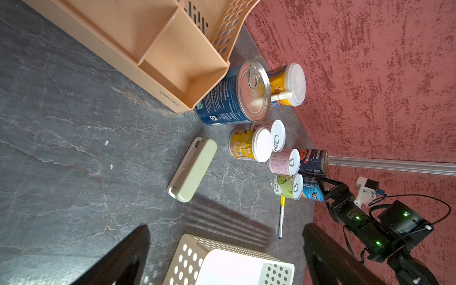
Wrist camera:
1. Should you shift left or right to be lined up with the shallow white perforated plastic basket near 241,263?
My answer: right.
2. How far is it from the fingertips to the blue-labelled can near 236,102?
approx 0.160 m
3. Is moving up or moving down in the wrist cam view what aims the gripper at the shallow white perforated plastic basket near 241,263?
Needs to go down.
4. From the tips of the fingers, how far forward along the approach axis is the shallow white perforated plastic basket near 241,263?
About 0.159 m along the axis.
